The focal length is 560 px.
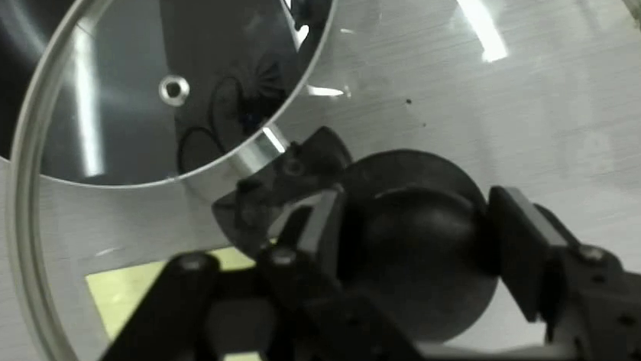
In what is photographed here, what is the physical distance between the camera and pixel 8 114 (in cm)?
33.5

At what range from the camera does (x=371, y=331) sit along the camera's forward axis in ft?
0.296

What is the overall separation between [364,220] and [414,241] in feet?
0.049

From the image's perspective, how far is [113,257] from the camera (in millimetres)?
423

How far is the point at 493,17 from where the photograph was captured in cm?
37.4

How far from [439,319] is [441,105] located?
0.255 meters

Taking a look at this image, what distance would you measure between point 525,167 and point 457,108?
6.5cm

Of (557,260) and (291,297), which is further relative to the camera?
(557,260)

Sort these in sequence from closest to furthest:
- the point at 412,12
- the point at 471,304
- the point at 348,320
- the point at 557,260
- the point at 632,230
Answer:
the point at 348,320 → the point at 557,260 → the point at 471,304 → the point at 412,12 → the point at 632,230

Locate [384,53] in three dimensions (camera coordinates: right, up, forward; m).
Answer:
(0.044, 0.086, 0.379)

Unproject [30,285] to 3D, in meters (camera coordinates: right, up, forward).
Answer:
(-0.104, -0.038, 0.201)

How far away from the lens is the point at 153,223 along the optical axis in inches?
16.26

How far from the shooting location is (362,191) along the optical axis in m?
0.167

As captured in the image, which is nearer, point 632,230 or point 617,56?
point 617,56

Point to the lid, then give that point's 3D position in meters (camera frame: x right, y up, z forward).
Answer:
(522,103), at (0.141, 0.054, 0.391)

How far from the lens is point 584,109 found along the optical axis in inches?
15.28

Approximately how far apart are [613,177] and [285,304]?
36.6 centimetres

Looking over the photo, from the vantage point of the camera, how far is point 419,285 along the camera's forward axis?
155 millimetres
